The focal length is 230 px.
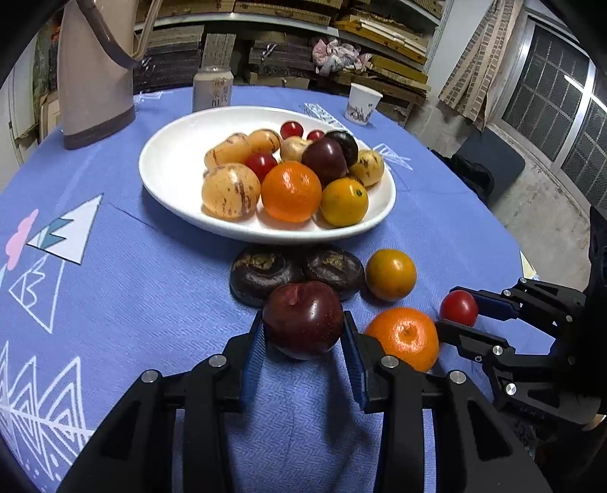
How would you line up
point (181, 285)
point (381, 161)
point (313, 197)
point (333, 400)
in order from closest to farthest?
point (333, 400) < point (181, 285) < point (313, 197) < point (381, 161)

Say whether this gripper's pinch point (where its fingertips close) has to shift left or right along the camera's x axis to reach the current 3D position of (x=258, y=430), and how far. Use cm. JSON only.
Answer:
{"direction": "left", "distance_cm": 2.4}

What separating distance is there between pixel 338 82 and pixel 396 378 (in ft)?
4.69

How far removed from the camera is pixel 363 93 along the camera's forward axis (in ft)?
1.25

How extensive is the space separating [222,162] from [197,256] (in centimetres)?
8.3

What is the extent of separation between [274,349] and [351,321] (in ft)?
0.16

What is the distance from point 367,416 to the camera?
0.366ft

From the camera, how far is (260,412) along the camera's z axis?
0.337ft

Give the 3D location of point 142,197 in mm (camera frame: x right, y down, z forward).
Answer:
(-151, -57, 175)

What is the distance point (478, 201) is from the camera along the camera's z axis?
1.179 ft

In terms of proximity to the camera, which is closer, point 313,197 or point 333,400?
point 333,400

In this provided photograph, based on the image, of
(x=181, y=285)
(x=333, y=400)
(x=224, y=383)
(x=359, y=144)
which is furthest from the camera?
(x=359, y=144)

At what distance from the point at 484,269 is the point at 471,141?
131.1 centimetres

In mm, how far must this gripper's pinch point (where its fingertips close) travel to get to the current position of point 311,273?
29

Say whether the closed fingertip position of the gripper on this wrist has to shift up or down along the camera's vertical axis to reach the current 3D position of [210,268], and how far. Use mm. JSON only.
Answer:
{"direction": "up", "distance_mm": 28}

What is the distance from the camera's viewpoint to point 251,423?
9.8cm

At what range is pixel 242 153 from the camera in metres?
0.18

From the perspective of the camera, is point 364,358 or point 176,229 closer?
point 364,358

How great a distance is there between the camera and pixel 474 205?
338 millimetres

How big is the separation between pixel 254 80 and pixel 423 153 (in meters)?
1.09

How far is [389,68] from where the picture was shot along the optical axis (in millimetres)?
1029

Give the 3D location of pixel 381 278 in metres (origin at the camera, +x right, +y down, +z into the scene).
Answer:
(0.051, 0.013, 0.148)

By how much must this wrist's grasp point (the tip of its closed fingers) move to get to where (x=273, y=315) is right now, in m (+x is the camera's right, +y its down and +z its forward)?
(-0.014, -0.009, -0.027)

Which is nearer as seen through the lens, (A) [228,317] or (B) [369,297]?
(A) [228,317]

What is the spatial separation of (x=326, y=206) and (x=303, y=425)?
14.7 cm

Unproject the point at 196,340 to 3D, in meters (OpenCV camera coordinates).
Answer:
(-0.063, 0.048, 0.119)

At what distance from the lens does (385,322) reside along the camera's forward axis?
0.380 ft
